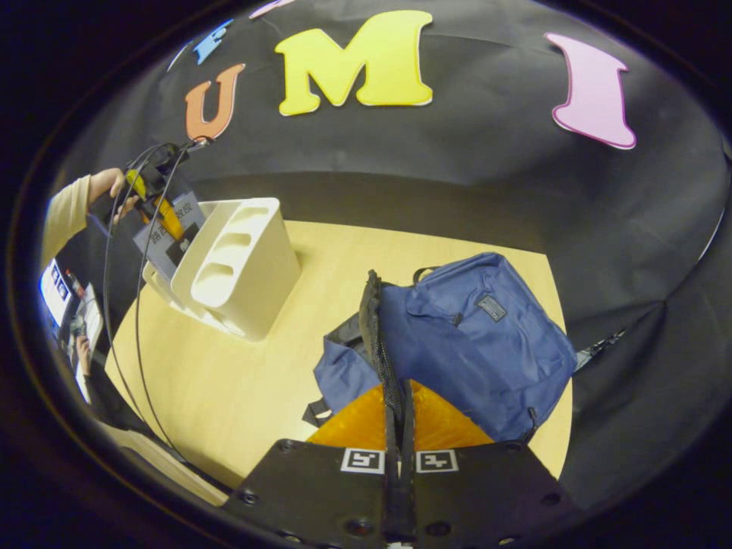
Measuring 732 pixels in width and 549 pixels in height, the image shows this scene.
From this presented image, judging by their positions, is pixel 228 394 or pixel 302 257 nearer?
pixel 228 394

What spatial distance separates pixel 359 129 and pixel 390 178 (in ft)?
0.44

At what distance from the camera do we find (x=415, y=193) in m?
0.46

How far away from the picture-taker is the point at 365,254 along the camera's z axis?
1.771ft

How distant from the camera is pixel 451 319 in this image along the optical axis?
0.34 metres

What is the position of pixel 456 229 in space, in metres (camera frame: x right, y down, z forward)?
(0.199, -0.117, 0.501)

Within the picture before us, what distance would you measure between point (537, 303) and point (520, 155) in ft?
0.97

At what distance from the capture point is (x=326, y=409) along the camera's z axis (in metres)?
0.30

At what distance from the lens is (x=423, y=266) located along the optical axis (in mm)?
492

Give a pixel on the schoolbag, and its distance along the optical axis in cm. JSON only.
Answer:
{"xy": [477, 335], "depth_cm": 31.7}

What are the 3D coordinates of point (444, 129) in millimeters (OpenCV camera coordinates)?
(123, -290, 332)

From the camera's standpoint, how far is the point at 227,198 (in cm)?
54.9

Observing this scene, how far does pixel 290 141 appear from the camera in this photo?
447 millimetres

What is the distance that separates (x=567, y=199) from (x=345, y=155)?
45.7 centimetres

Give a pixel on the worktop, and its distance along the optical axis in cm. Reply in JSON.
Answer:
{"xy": [233, 380], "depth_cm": 35.8}

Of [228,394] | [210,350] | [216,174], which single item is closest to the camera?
[228,394]

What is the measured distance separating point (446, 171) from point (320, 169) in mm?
271

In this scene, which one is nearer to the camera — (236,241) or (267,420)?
(267,420)

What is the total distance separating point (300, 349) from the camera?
0.39 metres
